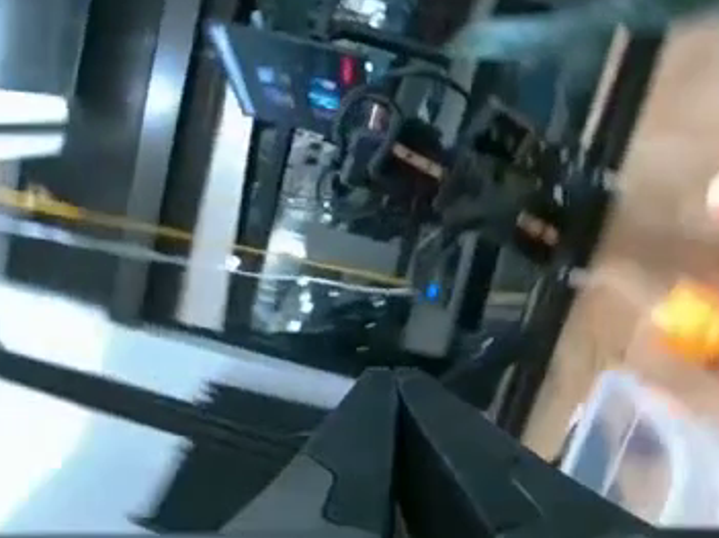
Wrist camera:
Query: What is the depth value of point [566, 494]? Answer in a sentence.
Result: From the lens, point [566, 494] is about 0.065 m away.
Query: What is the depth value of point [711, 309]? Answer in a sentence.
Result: From the lens, point [711, 309] is about 0.430 m away.
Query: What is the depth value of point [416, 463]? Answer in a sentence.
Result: From the lens, point [416, 463] is about 0.083 m away.
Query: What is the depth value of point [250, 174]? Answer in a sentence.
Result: From the lens, point [250, 174] is about 3.552 m away.
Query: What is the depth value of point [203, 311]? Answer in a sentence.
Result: From the lens, point [203, 311] is about 3.813 m away.
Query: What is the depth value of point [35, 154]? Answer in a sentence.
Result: From the lens, point [35, 154] is about 3.473 m away.
